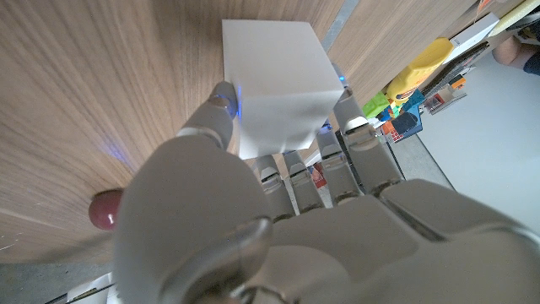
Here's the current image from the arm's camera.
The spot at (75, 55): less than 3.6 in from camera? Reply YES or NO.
NO
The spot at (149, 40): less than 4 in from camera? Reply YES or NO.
NO
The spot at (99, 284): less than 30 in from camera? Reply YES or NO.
YES
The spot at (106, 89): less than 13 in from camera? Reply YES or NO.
YES
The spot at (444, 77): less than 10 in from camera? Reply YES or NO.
NO
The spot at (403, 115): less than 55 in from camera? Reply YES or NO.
YES
